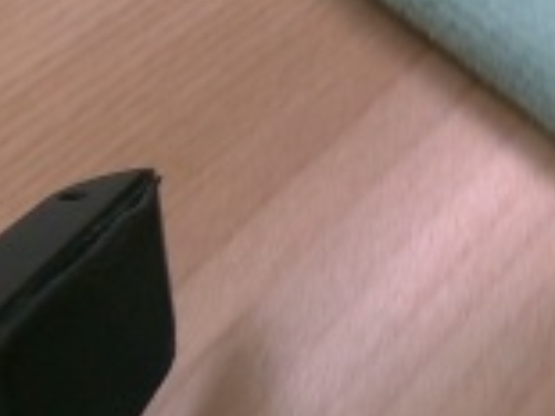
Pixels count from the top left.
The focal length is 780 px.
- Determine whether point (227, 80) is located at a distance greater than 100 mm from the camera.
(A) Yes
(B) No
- (A)
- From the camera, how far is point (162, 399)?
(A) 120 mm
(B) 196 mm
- (A)
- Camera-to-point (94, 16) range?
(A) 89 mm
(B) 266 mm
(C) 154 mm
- (C)
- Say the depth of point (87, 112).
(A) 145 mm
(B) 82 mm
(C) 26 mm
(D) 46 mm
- (A)
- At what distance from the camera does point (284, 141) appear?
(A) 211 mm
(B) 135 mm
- (B)
